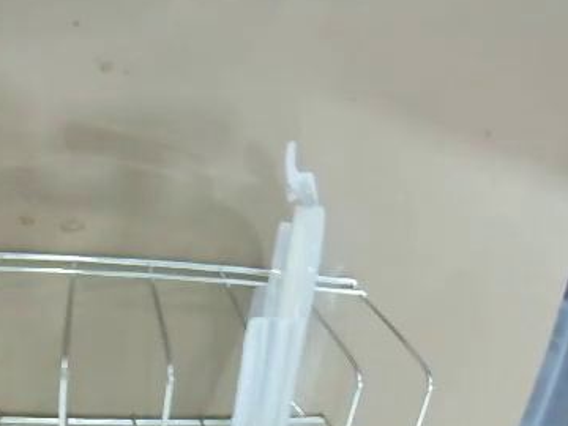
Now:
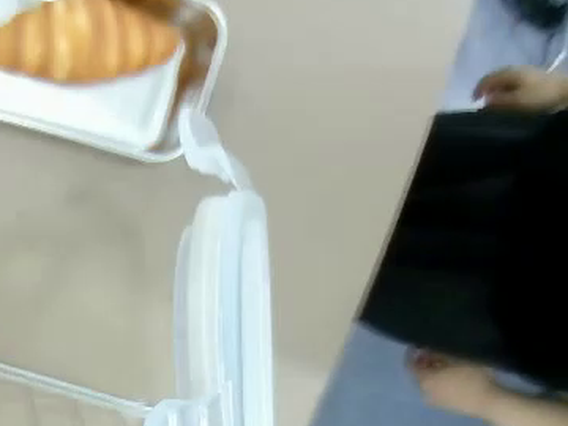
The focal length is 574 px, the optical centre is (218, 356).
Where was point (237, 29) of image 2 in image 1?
out of view
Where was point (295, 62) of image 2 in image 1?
out of view
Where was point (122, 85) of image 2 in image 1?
out of view
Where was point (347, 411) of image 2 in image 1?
hidden
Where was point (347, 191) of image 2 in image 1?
out of view
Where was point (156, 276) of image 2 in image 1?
[328, 71]
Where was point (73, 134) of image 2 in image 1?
out of view
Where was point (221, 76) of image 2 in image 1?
out of view
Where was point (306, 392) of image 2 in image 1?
out of view
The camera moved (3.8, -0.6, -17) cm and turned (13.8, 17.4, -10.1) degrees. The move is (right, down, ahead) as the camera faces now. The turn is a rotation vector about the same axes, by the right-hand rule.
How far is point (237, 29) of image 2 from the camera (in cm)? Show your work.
In image 1: out of view, so can't triangulate
Depth ≈ 42.1 cm
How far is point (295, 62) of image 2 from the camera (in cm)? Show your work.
In image 1: out of view, so can't triangulate
Depth ≈ 44.9 cm
